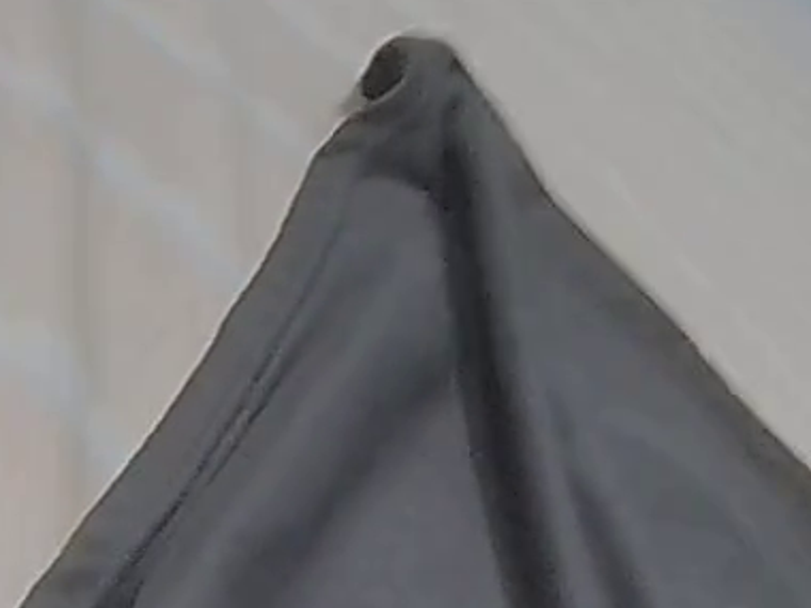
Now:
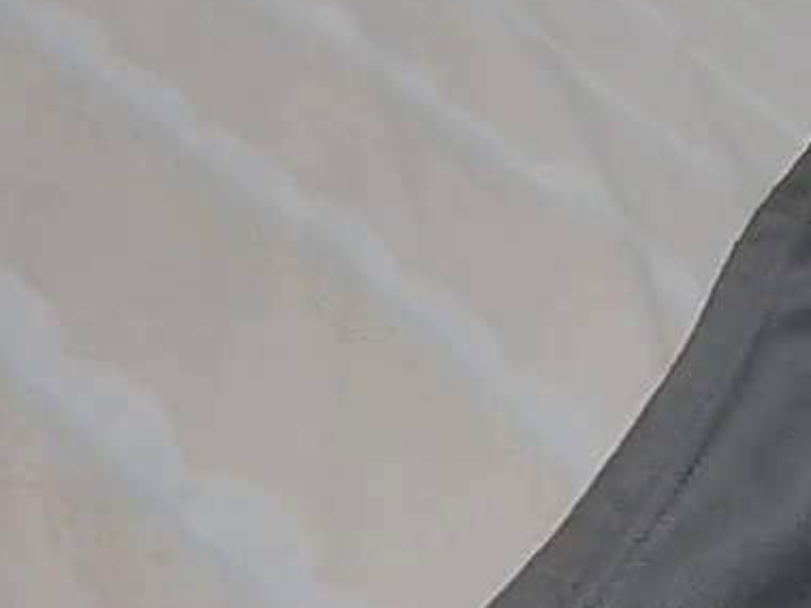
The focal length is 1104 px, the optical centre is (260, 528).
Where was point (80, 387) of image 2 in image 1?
out of view
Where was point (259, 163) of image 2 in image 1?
out of view
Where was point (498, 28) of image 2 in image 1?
out of view
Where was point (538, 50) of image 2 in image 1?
out of view
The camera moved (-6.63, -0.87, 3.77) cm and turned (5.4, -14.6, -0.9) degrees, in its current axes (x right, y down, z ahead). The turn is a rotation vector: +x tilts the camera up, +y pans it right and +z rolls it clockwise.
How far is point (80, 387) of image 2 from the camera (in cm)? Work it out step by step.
Same point in image 1: out of view, so can't triangulate
Depth by eye ≈ 18.5 cm
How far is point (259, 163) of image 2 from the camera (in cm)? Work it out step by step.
Same point in image 1: out of view, so can't triangulate
Depth by eye ≈ 23.7 cm
